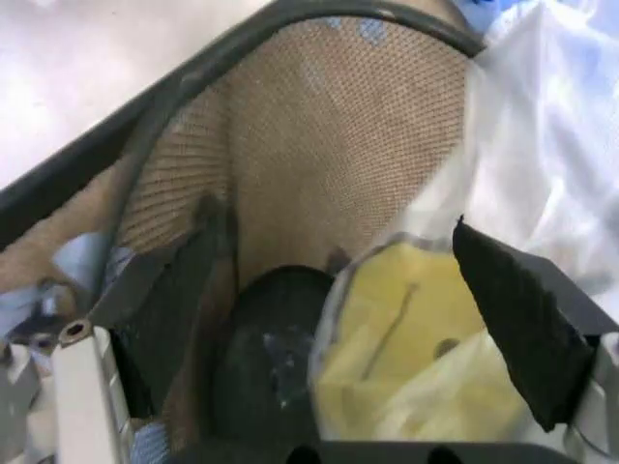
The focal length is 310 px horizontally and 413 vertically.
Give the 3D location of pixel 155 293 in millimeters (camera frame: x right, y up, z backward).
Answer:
(-41, -12, -85)

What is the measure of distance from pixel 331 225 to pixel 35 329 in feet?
1.098

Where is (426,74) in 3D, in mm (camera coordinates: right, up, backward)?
(248, 253, -657)

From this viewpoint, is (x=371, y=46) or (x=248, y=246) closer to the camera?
(x=248, y=246)

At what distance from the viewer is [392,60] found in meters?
0.623

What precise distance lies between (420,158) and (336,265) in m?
0.254

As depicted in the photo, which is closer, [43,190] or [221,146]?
[43,190]

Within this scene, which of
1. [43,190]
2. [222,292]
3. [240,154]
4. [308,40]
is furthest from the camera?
[308,40]

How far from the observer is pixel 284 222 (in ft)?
1.392

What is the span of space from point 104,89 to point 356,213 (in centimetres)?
33.3

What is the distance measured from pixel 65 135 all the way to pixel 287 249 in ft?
0.817

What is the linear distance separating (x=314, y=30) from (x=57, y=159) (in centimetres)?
42.0

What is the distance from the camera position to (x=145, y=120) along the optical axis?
0.349 metres

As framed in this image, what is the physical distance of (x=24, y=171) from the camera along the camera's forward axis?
26.9 centimetres

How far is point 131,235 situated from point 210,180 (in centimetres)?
10.3

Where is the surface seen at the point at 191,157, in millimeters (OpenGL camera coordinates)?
(-144, 74, -392)

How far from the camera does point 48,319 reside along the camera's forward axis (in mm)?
282

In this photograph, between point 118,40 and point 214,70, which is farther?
point 214,70

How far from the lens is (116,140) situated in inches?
13.08

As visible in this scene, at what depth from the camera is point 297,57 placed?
51.6cm

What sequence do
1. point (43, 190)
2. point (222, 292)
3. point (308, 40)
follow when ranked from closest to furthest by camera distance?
point (43, 190) < point (222, 292) < point (308, 40)

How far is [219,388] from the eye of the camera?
0.344 metres

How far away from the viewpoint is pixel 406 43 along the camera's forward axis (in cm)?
66.0
